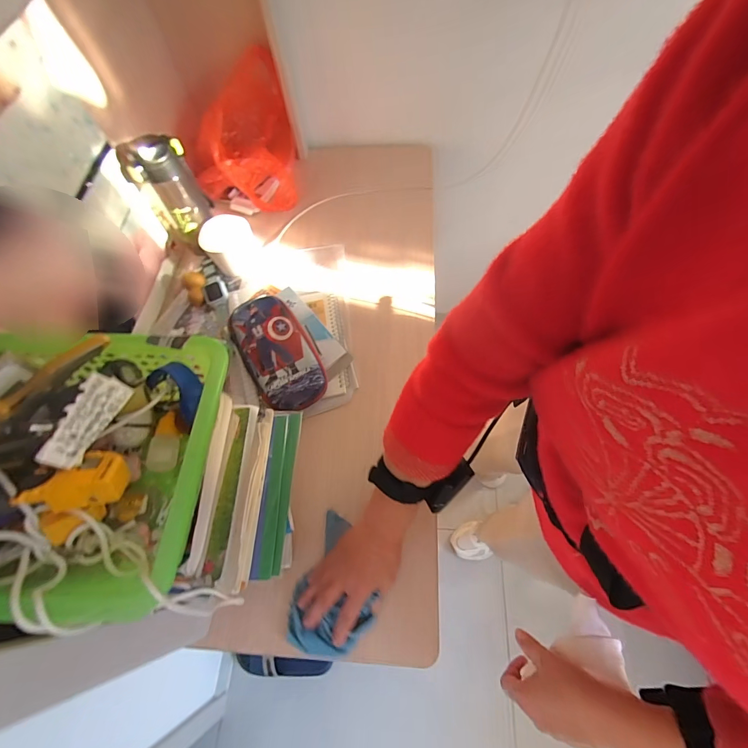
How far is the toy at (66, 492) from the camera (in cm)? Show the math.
Edges: (39, 524), (130, 468)
Physical size ≈ 8.1 cm
Size in the image = √((130 − 39)² + (524 − 468)²) = 107 px
Focal length ≈ 370 px
Distance = focal length × physical size / size in the image = 370 × 8.1 / 107 = 28.0 cm
